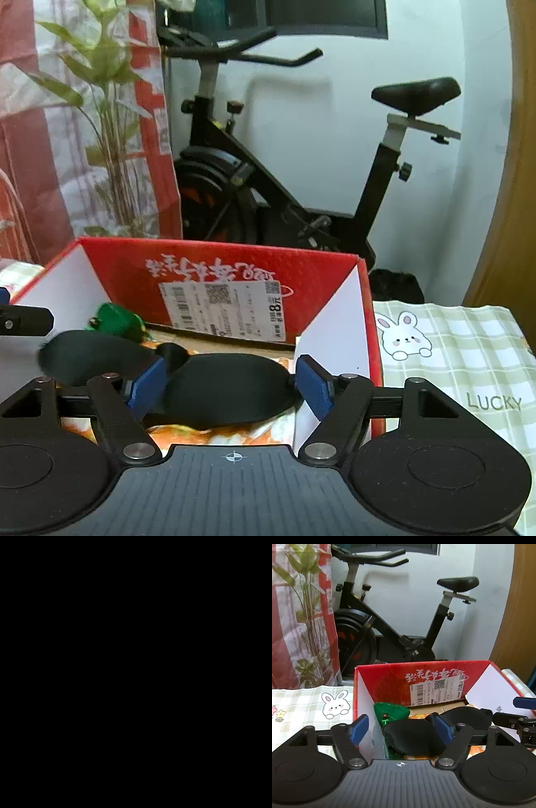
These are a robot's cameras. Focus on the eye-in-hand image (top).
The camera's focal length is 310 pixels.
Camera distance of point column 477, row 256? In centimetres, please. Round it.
about 60 cm
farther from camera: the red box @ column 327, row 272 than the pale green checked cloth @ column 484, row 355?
nope
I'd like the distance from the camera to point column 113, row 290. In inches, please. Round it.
about 13 in
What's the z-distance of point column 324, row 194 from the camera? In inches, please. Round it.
about 46 in
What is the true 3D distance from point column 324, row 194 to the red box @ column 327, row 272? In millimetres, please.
about 950 mm
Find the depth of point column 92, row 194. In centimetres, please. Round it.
about 67 cm
